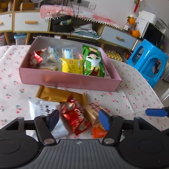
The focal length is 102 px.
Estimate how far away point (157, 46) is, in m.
1.03
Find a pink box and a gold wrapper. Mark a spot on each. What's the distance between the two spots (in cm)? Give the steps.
Pink box: at (68, 79), depth ≈ 22.0 cm
Gold wrapper: at (59, 94), depth ≈ 20.5 cm
Difference across the image ≈ 3.7 cm
Depth difference = 22.0 - 20.5 = 1.5 cm
Straight-line distance = √(difference across the image² + depth difference²) = √(3.7² + 1.5²) = 4.0 cm
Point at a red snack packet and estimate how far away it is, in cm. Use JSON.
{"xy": [76, 116], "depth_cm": 16.8}
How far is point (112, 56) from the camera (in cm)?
117.5
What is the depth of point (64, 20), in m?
0.77
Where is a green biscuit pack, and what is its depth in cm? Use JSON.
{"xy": [93, 61], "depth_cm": 23.8}
